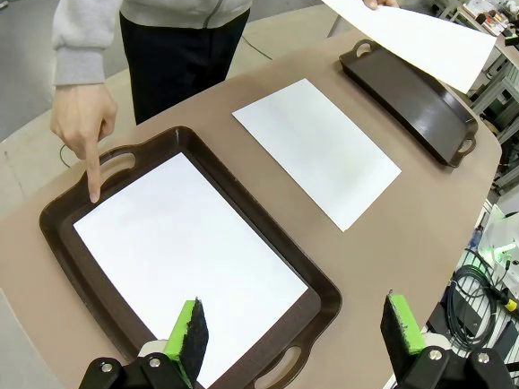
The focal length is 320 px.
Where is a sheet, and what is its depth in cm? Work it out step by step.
Position in the image: (319, 147)
Opposite edges: (267, 96), (372, 201)
Apparent size = sqrt((372 - 267)**2 + (201 - 96)**2) = 148 px
Physical size ~ 29.4 cm
Depth = focal length * physical size / apparent size = 320 * 29.4 / 148 = 63.6 cm
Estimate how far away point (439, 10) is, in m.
3.635
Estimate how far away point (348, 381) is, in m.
0.430
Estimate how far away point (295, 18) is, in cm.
244.1
